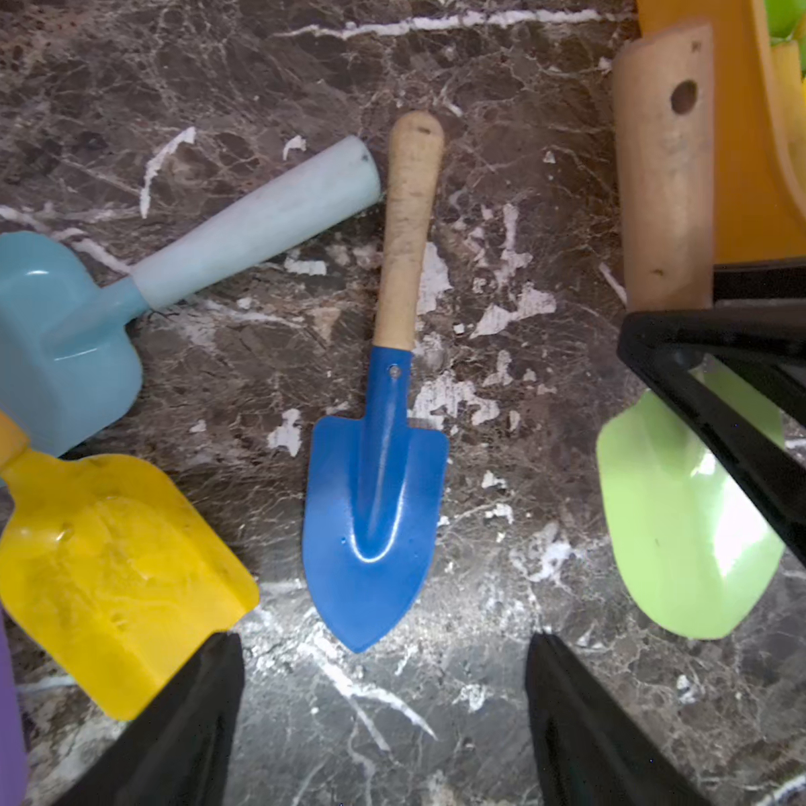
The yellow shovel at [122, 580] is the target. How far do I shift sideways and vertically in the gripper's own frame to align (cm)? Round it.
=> In gripper coordinates, pointing the fingers straight at the yellow shovel at [122, 580] calls for a shift of 10 cm left and 5 cm down.
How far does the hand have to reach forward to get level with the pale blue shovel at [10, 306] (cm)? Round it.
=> I'd say 10 cm.
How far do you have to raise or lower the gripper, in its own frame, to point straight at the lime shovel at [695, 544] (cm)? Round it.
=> The TCP, moving up or down in the gripper frame to center on the lime shovel at [695, 544], needs to go 3 cm down.
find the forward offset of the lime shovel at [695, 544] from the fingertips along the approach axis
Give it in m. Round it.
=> 0.06 m or so.
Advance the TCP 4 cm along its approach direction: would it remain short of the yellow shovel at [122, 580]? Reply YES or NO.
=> YES
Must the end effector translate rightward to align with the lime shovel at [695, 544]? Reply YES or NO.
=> YES
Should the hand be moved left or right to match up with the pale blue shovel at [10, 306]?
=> I'm going with left.
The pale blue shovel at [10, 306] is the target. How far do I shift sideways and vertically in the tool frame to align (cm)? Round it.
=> It's 13 cm left and 4 cm up in the gripper's frame.
